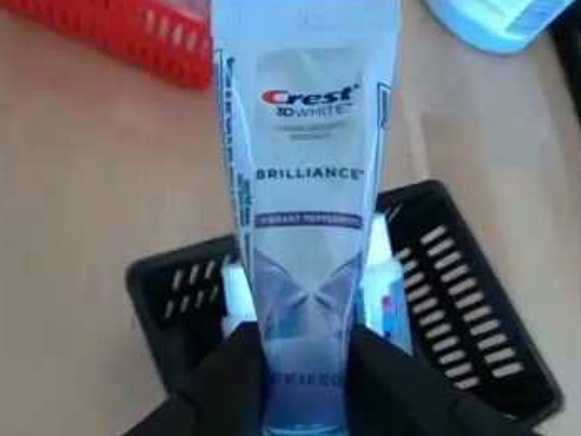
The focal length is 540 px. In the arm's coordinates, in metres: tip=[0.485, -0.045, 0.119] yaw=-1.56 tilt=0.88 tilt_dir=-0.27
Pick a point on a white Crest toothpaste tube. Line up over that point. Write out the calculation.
White Crest toothpaste tube: pixel (308, 157)
Going straight down, the gripper lands at: (306, 346)
Error right in the image ≈ -0.014 m
Error up in the image ≈ 0.019 m
Image right, in the arm's axes = (cos(yaw), sin(yaw)) = (cos(-1.56), sin(-1.56)) = (0.011, -1.000)
Image up, in the arm's axes = (-sin(yaw), cos(yaw)) = (1.000, 0.011)
Move = error right × image right + error up × image up = -0.014 × (0.011, -1.000) + 0.019 × (1.000, 0.011) = (0.019, 0.014) m
Goal = tip + move = (0.485, -0.045) + (0.019, 0.014) = (0.504, -0.031) m
Distance to move = √(0.019² + 0.014²) = 0.024 m
Lined up to begin with (within 0.02 m)? 0.024 ≥ 0.02, so no
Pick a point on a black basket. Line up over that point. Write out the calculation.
Black basket: pixel (458, 314)
Going straight down, the gripper lands at: (306, 346)
Error right in the image ≈ 0.123 m
Error up in the image ≈ 0.057 m
Image right, in the arm's axes = (cos(yaw), sin(yaw)) = (cos(-1.56), sin(-1.56)) = (0.011, -1.000)
Image up, in the arm's axes = (-sin(yaw), cos(yaw)) = (1.000, 0.011)
Move = error right × image right + error up × image up = 0.123 × (0.011, -1.000) + 0.057 × (1.000, 0.011) = (0.058, -0.122) m
Goal = tip + move = (0.485, -0.045) + (0.058, -0.122) = (0.543, -0.167) m
Distance to move = √(0.058² + (-0.122)²) = 0.135 m
Lined up to begin with (within 0.02 m)? 0.135 ≥ 0.02, so no
